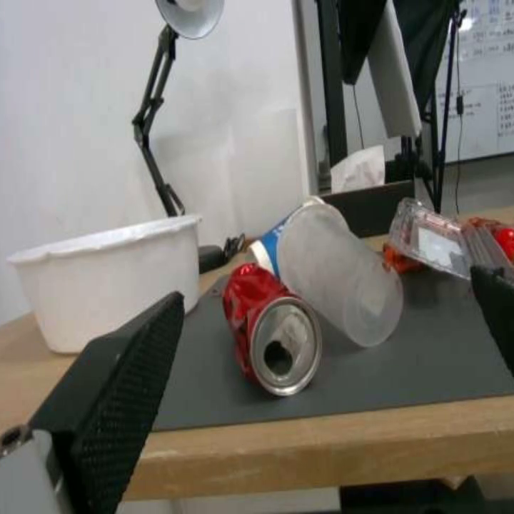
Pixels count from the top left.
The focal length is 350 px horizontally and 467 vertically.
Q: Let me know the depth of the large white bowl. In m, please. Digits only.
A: 0.360
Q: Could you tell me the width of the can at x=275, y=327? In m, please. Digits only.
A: 0.064
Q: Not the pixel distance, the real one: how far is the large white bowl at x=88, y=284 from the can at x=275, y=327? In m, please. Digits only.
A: 0.232
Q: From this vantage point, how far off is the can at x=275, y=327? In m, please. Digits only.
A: 0.245
